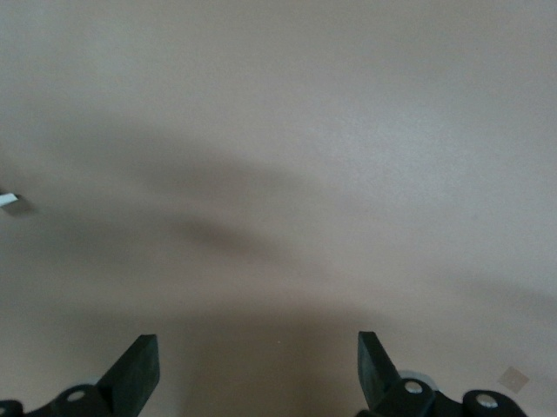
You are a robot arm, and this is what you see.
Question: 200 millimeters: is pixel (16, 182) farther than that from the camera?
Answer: yes

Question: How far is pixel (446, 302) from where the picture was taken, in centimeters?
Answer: about 36.1 centimeters

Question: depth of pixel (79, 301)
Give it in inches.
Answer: about 14.0 inches

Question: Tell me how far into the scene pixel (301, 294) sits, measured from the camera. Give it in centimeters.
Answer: about 35.8 centimeters

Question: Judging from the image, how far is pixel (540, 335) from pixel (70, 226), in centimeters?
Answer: about 51.6 centimeters

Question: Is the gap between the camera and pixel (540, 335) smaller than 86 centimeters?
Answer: yes

